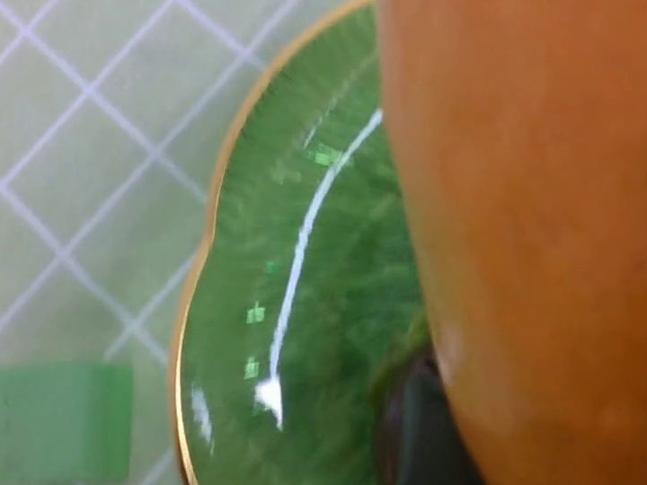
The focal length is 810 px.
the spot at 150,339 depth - 29.3 cm
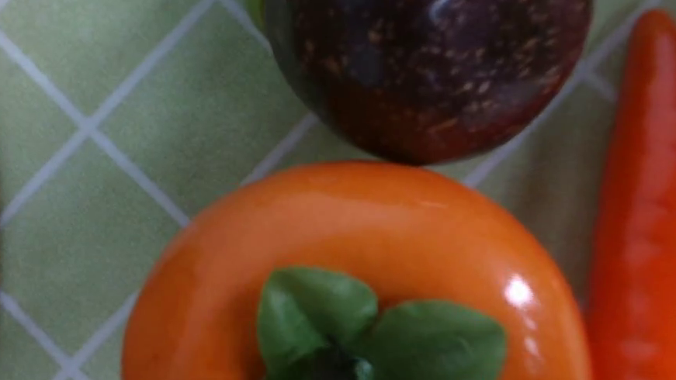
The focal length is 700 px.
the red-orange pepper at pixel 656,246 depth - 14.9 cm
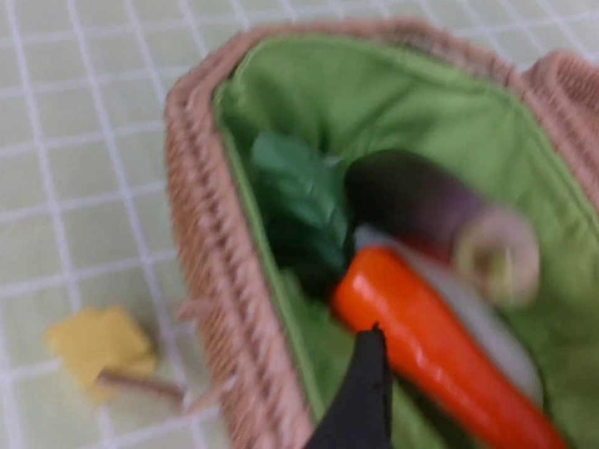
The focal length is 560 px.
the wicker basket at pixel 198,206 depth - 21.3 cm
